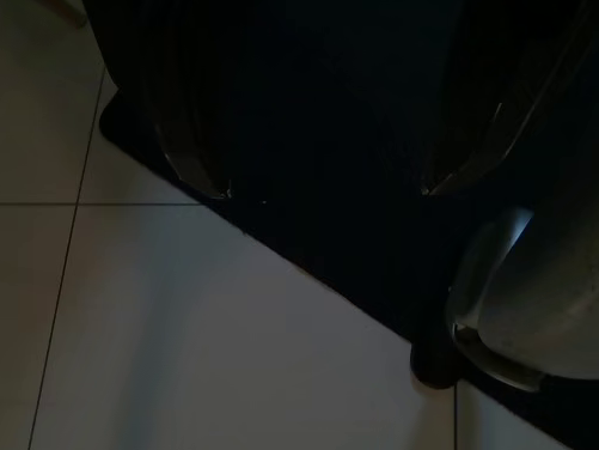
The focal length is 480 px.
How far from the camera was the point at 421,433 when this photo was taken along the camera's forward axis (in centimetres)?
56.8

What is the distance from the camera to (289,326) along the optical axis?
0.621m

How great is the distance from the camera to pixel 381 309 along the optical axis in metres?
0.611

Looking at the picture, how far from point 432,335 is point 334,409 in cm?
15.4

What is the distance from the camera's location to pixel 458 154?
93 millimetres

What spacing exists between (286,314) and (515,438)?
311 millimetres

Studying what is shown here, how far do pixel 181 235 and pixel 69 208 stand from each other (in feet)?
0.686

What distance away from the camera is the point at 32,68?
837mm

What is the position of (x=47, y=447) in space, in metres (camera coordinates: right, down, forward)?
(-0.360, 0.317, 0.650)

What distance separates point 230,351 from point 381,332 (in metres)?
0.202

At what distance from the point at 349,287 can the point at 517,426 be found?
255mm

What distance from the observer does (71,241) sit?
72.6 centimetres

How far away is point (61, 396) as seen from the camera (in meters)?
0.663

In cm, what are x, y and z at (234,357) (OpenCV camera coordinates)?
(-8.6, 17.6, 62.3)

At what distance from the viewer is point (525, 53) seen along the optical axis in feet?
0.231

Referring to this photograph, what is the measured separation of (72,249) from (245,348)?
323 mm

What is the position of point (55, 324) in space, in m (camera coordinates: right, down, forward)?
(-0.369, 0.151, 0.699)

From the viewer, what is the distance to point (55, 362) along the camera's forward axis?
682 millimetres
